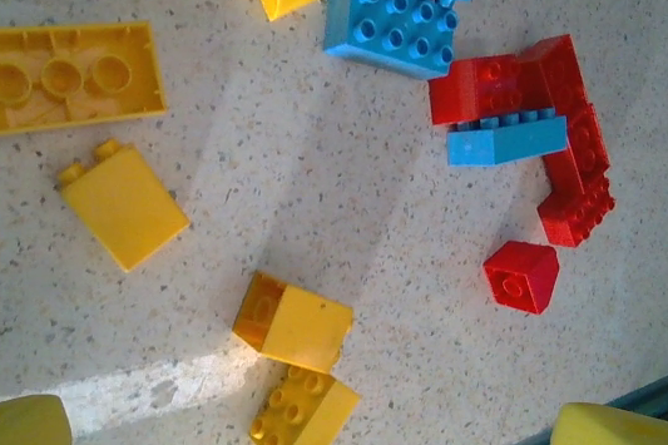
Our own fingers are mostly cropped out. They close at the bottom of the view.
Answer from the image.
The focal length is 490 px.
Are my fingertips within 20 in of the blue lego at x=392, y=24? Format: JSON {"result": true}
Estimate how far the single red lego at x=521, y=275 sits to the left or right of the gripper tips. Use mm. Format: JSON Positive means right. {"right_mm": 124}
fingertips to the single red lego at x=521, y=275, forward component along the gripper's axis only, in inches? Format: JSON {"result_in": 7.1}
